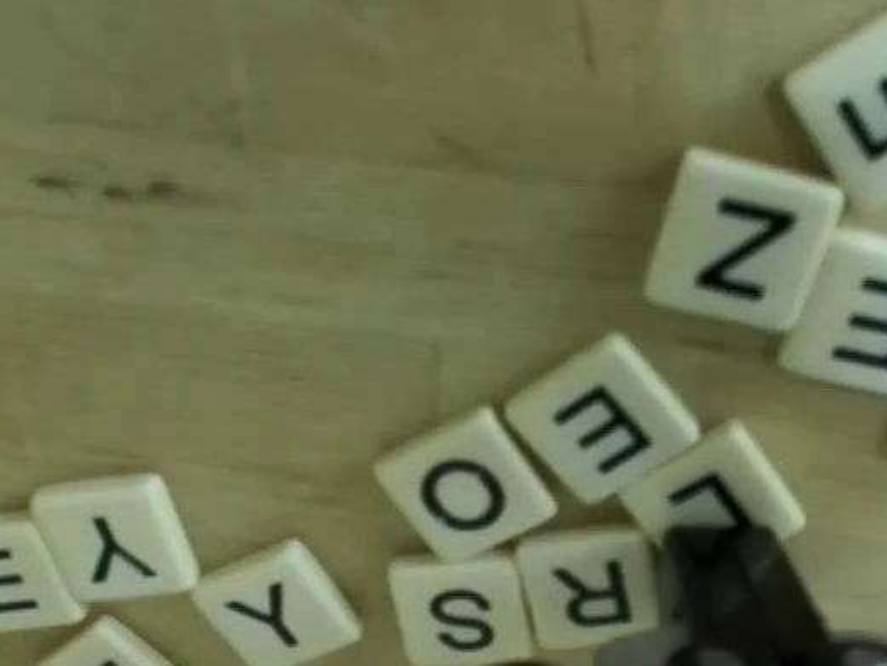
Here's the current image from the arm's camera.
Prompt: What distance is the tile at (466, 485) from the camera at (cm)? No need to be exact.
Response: 17 cm

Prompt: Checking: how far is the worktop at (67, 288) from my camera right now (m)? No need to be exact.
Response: 0.16 m

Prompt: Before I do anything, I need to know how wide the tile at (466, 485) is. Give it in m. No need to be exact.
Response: 0.02 m

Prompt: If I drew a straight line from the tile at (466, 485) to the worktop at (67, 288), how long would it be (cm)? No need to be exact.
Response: 6 cm

